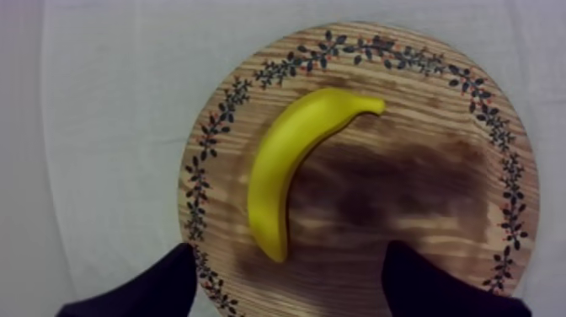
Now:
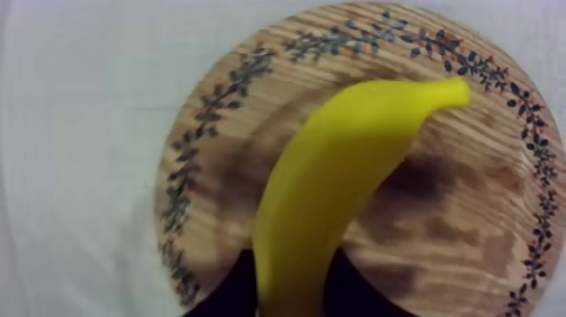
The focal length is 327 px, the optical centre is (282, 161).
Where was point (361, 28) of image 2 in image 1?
[310, 49]
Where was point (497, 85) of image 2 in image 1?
[436, 70]
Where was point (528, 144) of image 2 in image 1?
[478, 116]
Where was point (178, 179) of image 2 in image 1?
[193, 195]
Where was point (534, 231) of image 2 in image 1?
[504, 194]
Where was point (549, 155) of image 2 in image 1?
[502, 121]
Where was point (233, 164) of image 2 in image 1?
[233, 176]
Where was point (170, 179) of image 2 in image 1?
[187, 196]
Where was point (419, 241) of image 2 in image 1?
[394, 218]
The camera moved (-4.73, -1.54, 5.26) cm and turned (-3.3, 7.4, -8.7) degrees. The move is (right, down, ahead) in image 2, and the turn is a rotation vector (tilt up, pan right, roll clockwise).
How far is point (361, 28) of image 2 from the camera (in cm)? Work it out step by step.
In image 1: (310, 49)
Lens distortion: too large to triangulate
Estimated depth: about 19.8 cm
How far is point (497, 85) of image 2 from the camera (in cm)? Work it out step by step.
In image 1: (436, 70)
Lens distortion: too large to triangulate
Estimated depth: about 18.4 cm
